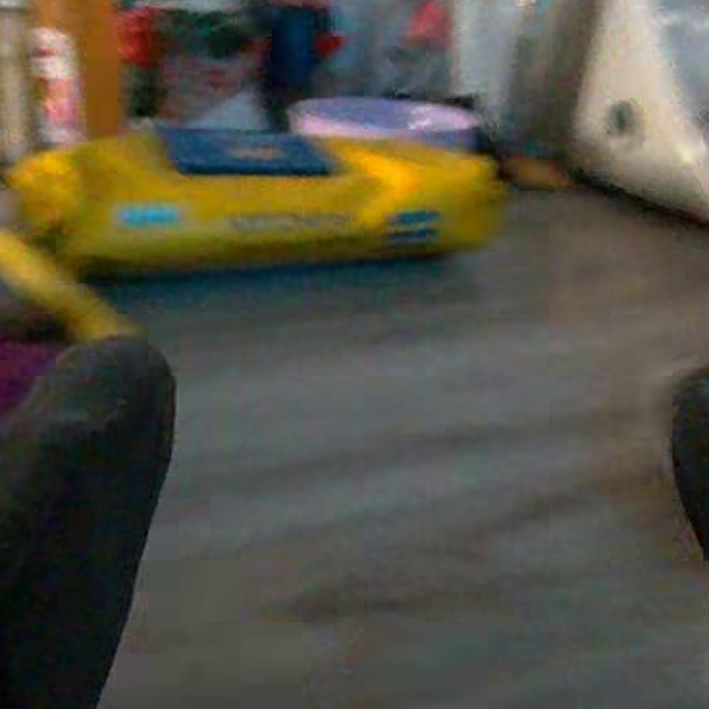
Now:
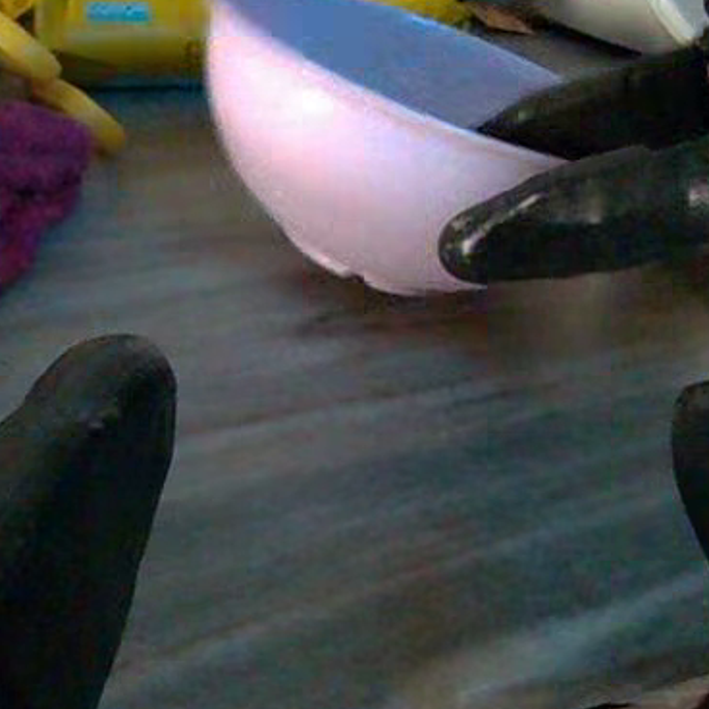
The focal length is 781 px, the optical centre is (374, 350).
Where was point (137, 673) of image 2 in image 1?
out of view
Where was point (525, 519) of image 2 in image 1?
out of view
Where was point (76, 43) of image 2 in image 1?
[104, 245]
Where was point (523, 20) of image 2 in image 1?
[560, 171]
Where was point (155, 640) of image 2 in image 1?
out of view
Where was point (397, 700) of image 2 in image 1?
out of view
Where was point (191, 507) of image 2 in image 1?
out of view
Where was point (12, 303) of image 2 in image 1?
out of view
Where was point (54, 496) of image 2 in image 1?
on the gripper
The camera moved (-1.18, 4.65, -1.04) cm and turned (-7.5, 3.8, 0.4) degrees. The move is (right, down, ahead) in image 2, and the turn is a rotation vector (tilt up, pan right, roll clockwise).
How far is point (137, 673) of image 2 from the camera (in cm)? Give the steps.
In image 1: out of view, so can't triangulate
Depth: about 12.9 cm
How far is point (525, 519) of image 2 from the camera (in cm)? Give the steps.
In image 1: out of view, so can't triangulate
Depth: about 16.9 cm
